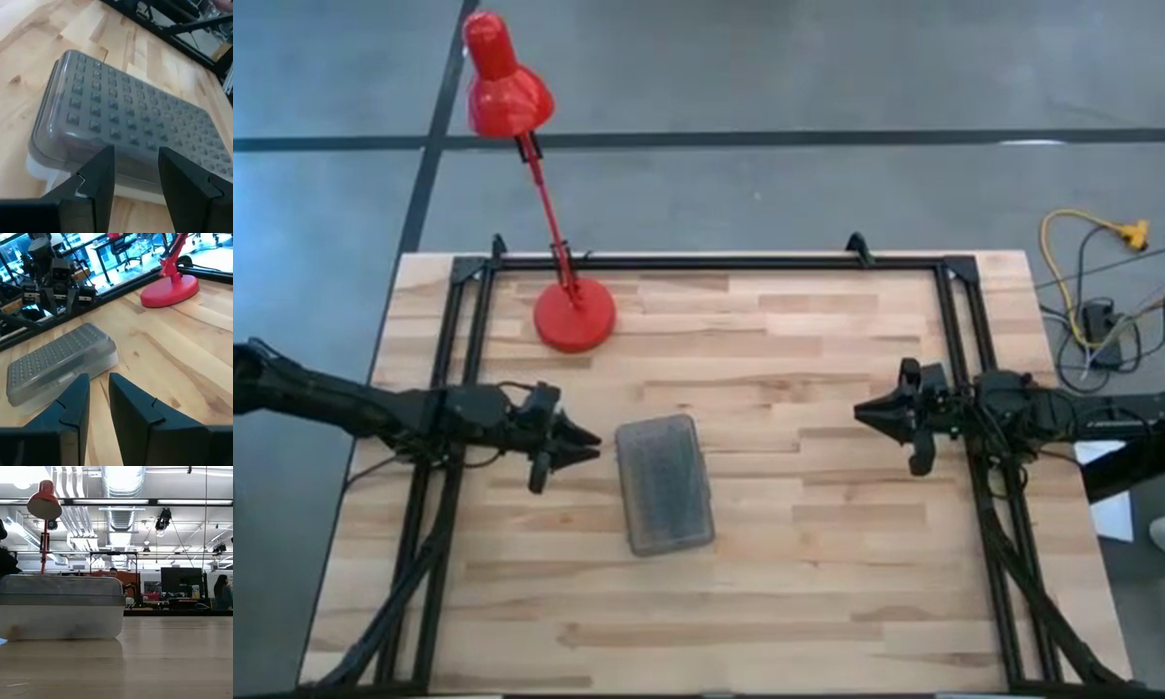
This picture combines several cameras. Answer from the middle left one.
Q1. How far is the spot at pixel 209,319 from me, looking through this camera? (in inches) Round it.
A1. 17 inches

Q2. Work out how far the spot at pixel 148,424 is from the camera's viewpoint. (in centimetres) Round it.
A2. 6 centimetres

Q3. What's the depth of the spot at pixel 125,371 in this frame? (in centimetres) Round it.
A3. 39 centimetres

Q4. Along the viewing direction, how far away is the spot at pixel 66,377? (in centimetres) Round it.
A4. 37 centimetres

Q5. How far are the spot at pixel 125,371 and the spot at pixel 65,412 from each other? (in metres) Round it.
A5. 0.32 metres

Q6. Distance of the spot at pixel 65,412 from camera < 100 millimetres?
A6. yes

